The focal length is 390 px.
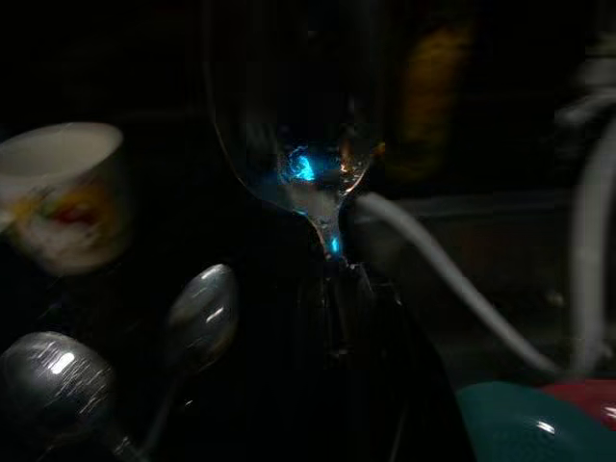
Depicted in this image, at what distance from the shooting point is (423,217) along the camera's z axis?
396 mm

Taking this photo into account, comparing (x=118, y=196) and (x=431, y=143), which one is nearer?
(x=118, y=196)

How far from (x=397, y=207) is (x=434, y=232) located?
0.149 ft

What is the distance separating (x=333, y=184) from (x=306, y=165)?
0.011 metres

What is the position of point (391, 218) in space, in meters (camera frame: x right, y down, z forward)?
(0.078, -0.009, 0.379)

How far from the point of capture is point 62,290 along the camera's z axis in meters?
0.277

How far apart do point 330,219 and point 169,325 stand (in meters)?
0.153

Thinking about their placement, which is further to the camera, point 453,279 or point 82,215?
point 453,279

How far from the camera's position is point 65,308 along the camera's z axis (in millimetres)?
265

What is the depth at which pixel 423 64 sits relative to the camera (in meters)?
0.338

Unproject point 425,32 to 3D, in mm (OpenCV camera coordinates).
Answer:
(96, -163, 322)

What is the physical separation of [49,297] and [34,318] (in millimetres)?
17

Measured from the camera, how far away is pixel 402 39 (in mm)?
327

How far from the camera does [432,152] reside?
0.404 metres

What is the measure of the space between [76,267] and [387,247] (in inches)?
10.26

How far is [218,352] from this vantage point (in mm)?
232

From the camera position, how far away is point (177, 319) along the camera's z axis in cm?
23.1

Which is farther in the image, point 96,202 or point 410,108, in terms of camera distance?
point 410,108

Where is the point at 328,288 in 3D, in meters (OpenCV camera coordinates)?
(0.004, 0.014, 0.090)

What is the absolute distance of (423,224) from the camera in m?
0.394

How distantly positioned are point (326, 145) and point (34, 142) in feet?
0.861
